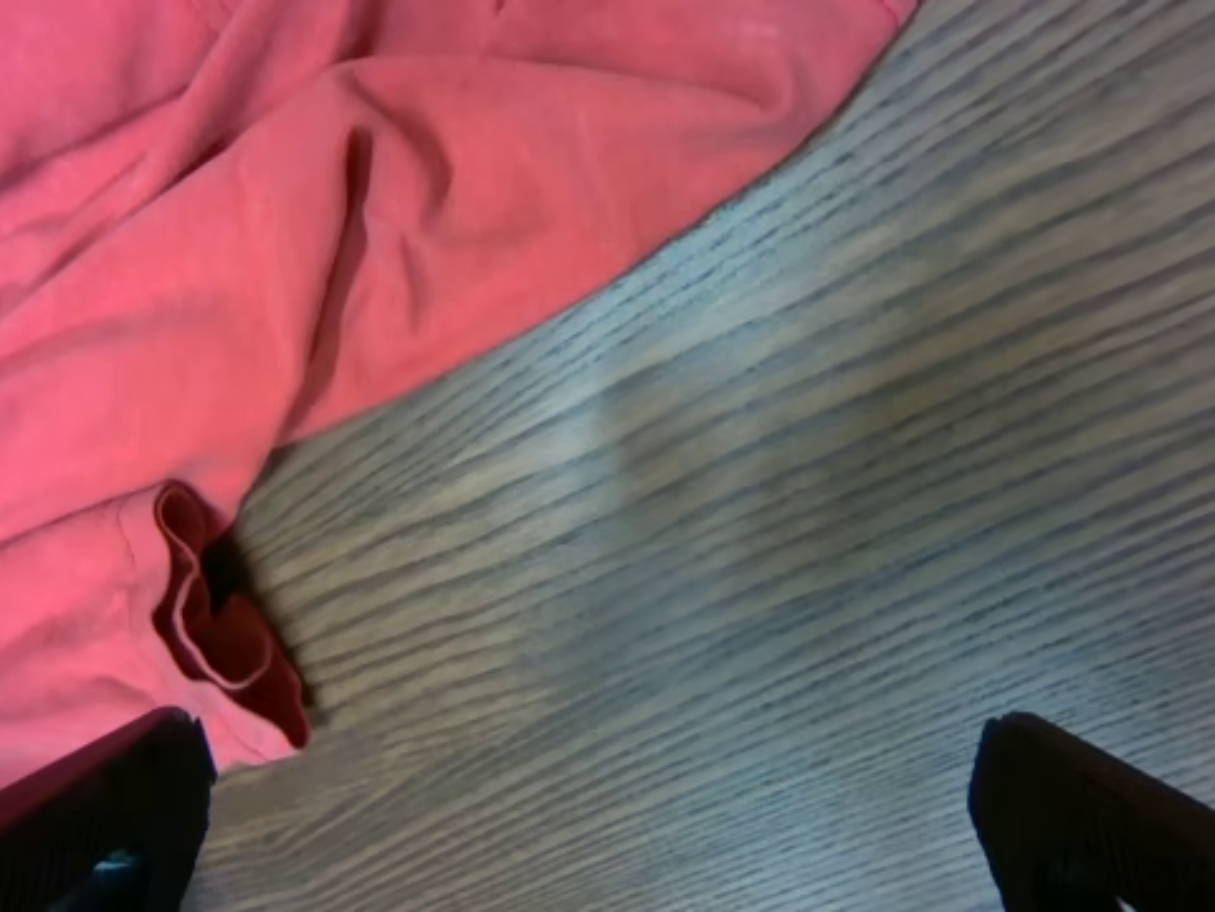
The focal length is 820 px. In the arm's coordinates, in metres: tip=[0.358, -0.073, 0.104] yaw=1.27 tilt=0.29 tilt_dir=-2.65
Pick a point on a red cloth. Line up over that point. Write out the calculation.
Red cloth: at (173, 219)
Spot straight below the gripper: (688, 495)
Offset right in the image ≈ -0.136 m
Offset up in the image ≈ 0.066 m
Image right, in the arm's axes = (cos(yaw), sin(yaw)) = (cos(1.27), sin(1.27)) = (0.296, 0.955)
Image up, in the arm's axes = (-sin(yaw), cos(yaw)) = (-0.955, 0.296)
Move = offset right × image right + offset up × image up = -0.136 × (0.296, 0.955) + 0.066 × (-0.955, 0.296) = (-0.103, -0.110) m
Target = tip + move = (0.358, -0.073) + (-0.103, -0.110) = (0.255, -0.183) m
Distance to move = √((-0.103)² + (-0.110)²) = 0.151 m
Lined up to begin with (within 0.02 m)? 0.151 ≥ 0.02, so no
